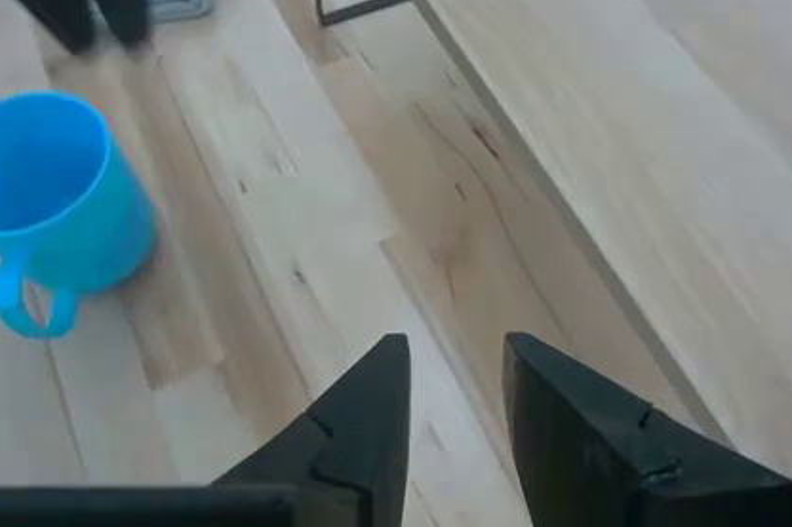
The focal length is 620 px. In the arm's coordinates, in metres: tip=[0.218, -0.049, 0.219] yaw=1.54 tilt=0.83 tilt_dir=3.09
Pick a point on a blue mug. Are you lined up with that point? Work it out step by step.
Blue mug: pixel (37, 187)
Going straight down, the gripper lands at: (403, 491)
Error right in the image ≈ -0.216 m
Error up in the image ≈ 0.161 m
Image right, in the arm's axes = (cos(yaw), sin(yaw)) = (cos(1.54), sin(1.54)) = (0.031, 1.000)
Image up, in the arm's axes = (-sin(yaw), cos(yaw)) = (-1.000, 0.031)
Move = error right × image right + error up × image up = -0.216 × (0.031, 1.000) + 0.161 × (-1.000, 0.031) = (-0.168, -0.211) m
Goal = tip + move = (0.218, -0.049) + (-0.168, -0.211) = (0.050, -0.260) m
Length of the move = √((-0.168)² + (-0.211)²) = 0.270 m
Lined up (within 0.02 m)? 0.270 ≥ 0.02, so no
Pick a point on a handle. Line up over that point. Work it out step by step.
Handle: pixel (10, 273)
Going straight down, the gripper lands at: (403, 491)
Error right in the image ≈ -0.188 m
Error up in the image ≈ 0.087 m
Image right, in the arm's axes = (cos(yaw), sin(yaw)) = (cos(1.54), sin(1.54)) = (0.031, 1.000)
Image up, in the arm's axes = (-sin(yaw), cos(yaw)) = (-1.000, 0.031)
Move = error right × image right + error up × image up = -0.188 × (0.031, 1.000) + 0.087 × (-1.000, 0.031) = (-0.093, -0.185) m
Goal = tip + move = (0.218, -0.049) + (-0.093, -0.185) = (0.125, -0.234) m
Length of the move = √((-0.093)² + (-0.185)²) = 0.207 m
Lined up before the move (within 0.02 m)? 0.207 ≥ 0.02, so no
